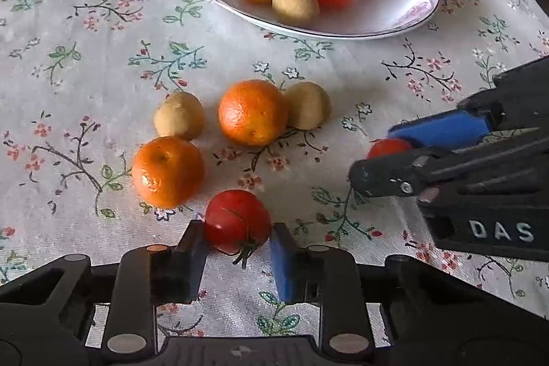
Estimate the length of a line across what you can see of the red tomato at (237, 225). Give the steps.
Actual size ~ 2.4 cm
Endpoints: (226, 190), (244, 245)
Size in pixels = sqrt((244 - 226)**2 + (245 - 190)**2) = 58 px
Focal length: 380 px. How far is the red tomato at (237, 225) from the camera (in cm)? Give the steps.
Distance = focal length * actual size / size in pixels = 380 * 2.4 / 58 = 15.7 cm
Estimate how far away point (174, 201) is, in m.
0.16
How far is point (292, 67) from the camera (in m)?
0.22
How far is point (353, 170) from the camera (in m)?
0.17
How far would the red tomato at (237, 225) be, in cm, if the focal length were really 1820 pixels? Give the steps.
Distance = focal length * actual size / size in pixels = 1820 * 2.4 / 58 = 75.3 cm
